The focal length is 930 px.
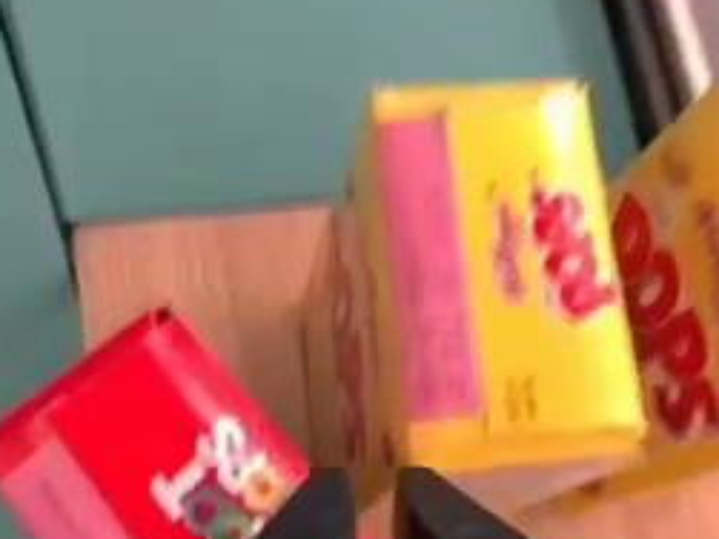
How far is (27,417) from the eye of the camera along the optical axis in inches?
5.34

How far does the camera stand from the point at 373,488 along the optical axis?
178 mm

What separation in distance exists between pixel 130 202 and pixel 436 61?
0.436 ft

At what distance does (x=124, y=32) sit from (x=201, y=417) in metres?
0.25

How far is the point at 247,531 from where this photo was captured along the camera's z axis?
13.5 cm

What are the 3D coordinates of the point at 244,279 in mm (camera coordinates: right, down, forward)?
(-35, 3, 283)

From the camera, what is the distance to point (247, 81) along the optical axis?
0.36m

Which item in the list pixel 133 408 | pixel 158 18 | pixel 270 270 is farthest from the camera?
pixel 158 18

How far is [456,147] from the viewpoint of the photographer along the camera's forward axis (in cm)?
16.8

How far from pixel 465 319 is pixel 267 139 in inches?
8.26

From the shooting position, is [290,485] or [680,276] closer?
[290,485]

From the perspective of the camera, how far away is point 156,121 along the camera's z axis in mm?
347

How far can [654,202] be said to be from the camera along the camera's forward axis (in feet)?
0.70

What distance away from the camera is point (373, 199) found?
17.1 centimetres

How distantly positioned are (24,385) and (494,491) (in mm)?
182

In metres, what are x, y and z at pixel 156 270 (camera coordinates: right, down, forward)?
(-0.061, 0.001, 0.279)

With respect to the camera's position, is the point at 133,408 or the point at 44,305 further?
the point at 44,305
